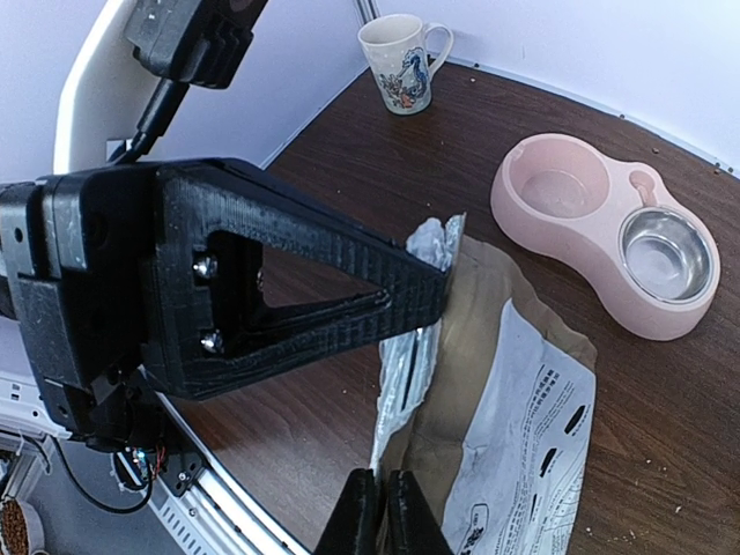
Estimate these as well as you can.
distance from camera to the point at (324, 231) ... 9.5 cm
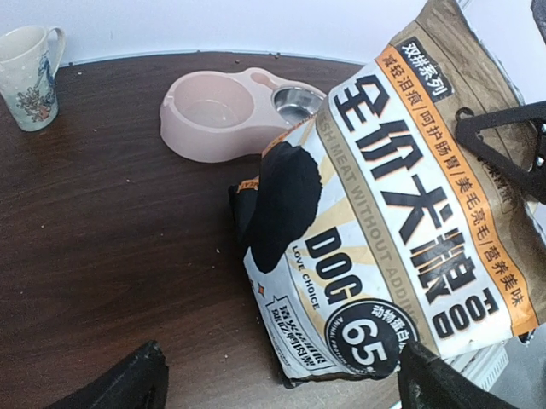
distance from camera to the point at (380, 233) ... 19.2 cm
